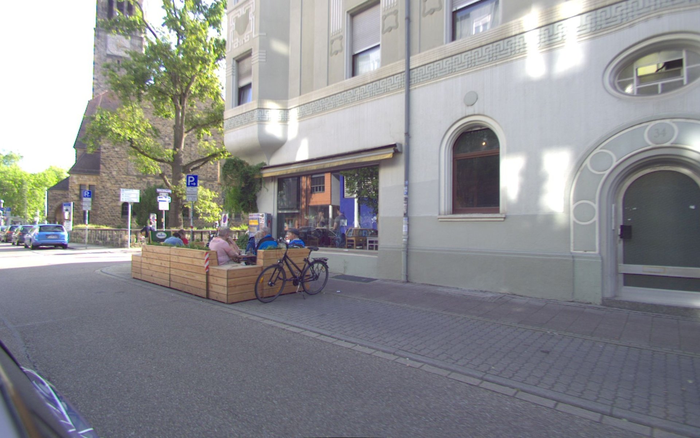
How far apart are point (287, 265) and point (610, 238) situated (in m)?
5.81

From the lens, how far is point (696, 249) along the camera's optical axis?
5.71m

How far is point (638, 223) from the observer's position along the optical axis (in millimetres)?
6194

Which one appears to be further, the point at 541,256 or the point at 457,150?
the point at 457,150

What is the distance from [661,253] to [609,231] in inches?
30.9

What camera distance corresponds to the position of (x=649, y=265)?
6072 millimetres

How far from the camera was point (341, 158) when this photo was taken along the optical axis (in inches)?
393

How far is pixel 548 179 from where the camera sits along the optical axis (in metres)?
6.84

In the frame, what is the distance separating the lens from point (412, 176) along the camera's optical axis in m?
8.78

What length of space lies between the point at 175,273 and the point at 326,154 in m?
5.19

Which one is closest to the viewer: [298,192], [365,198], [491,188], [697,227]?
[697,227]

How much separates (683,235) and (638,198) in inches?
32.6

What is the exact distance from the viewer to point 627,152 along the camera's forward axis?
608 centimetres

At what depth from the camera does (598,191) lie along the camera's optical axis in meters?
6.33

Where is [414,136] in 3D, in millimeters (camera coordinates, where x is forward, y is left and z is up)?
(8830, -1703, 1916)

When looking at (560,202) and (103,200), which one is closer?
(560,202)

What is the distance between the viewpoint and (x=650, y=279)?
20.1 feet

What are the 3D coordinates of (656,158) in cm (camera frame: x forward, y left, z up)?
(599, -513, 94)

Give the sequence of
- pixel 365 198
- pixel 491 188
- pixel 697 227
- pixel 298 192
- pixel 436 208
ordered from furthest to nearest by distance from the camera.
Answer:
1. pixel 365 198
2. pixel 298 192
3. pixel 491 188
4. pixel 436 208
5. pixel 697 227

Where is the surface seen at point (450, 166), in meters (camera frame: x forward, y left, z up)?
(8.34, -2.43, 1.14)

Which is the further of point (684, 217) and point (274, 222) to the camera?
point (274, 222)

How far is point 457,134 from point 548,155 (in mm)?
2020

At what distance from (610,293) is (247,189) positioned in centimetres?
1075
